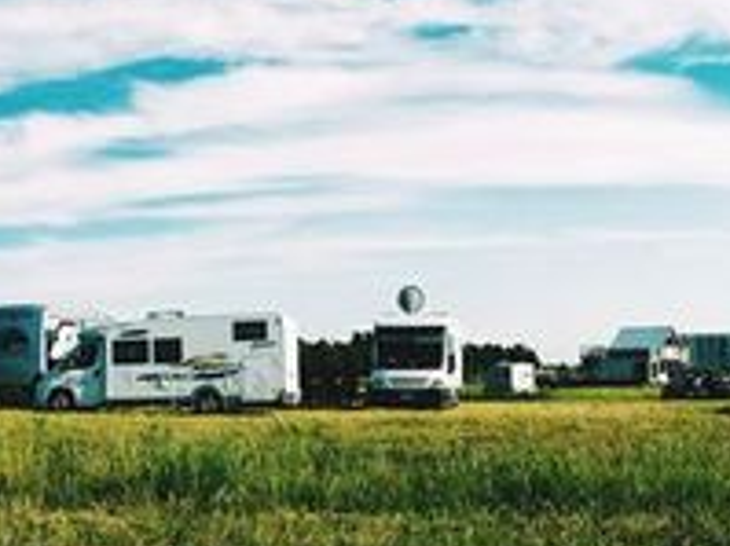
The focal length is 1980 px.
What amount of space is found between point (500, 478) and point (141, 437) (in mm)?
9459

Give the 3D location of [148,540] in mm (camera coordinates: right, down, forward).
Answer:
(-1320, 1762, 14095)

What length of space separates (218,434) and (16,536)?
14764 millimetres

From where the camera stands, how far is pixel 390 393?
52424mm

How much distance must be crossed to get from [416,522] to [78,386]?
3819 cm

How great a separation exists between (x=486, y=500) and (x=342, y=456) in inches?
241

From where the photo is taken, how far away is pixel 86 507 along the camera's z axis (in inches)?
689

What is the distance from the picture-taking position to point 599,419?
38.5 meters

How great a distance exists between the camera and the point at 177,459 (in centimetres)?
2121

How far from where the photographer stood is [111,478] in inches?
804

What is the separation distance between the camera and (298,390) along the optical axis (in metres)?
54.1

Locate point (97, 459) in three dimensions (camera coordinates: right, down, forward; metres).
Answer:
(-2.64, 1.97, 22.73)

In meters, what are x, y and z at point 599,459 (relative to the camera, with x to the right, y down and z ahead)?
(2.38, 1.93, 20.49)

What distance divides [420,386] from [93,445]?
26.7 meters

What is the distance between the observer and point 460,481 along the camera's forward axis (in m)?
18.4

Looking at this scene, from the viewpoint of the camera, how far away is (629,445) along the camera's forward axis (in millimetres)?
24560

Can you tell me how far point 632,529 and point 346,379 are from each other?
4189cm

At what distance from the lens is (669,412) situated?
4458 cm
